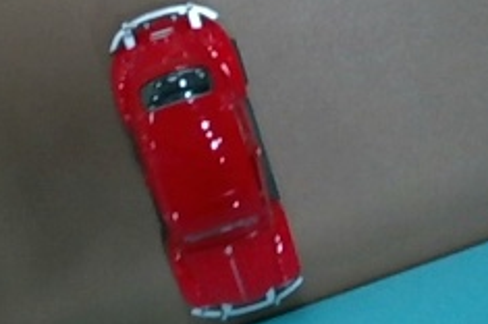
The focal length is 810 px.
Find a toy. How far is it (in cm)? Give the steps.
Position in the image: (179, 77)
Opposite edges: (146, 180), (260, 142)
Apparent size = sqrt((260 - 146)**2 + (180 - 142)**2) = 120 px
True size ~ 4.1 cm
Depth = focal length * true size / apparent size = 810 * 4.1 / 120 = 27.7 cm
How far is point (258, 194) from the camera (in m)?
0.27
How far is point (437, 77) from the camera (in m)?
0.30
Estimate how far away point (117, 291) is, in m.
0.31
